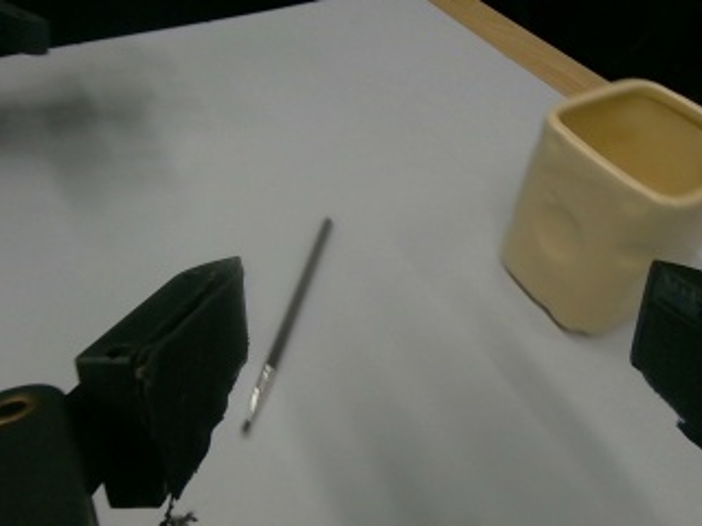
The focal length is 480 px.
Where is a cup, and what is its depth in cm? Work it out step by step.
Location: (643, 167)
Edge pixels: (526, 293), (690, 104)
Apparent span = sqrt((690 - 526)^2 + (293 - 104)^2) = 250 px
Actual span: about 13.1 cm
Distance from the camera = focal length * actual span / apparent span = 480 * 13.1 / 250 = 25.2 cm
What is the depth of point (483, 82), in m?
0.458
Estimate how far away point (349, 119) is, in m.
0.406
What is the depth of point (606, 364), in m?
0.269
